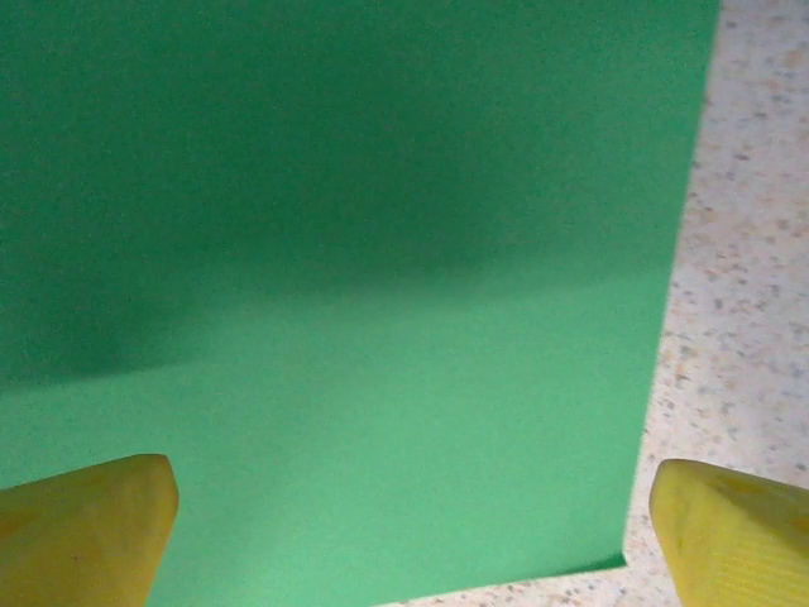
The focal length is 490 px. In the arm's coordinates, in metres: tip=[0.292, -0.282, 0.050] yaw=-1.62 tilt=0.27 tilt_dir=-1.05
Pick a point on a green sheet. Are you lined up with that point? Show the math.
Green sheet: pixel (340, 280)
Spot straight below the gripper: (378, 388)
Offset right in the picture: about -0.008 m
Offset up in the picture: about 0.030 m
Picture right, in the arm's axes = (cos(yaw), sin(yaw)) = (cos(-1.62), sin(-1.62)) = (-0.049, -0.999)
Picture up, in the arm's axes = (-sin(yaw), cos(yaw)) = (0.999, -0.049)
Move = offset right * picture right + offset up * picture up = -0.008 * (-0.049, -0.999) + 0.030 * (0.999, -0.049) = (0.030, 0.007) m
New position = tip + move = (0.292, -0.282) + (0.030, 0.007) = (0.322, -0.275) m
Length of the move = sqrt(0.030^2 + 0.007^2) = 0.031 m
Lined up (within 0.02 m)? 0.031 >= 0.02, so no
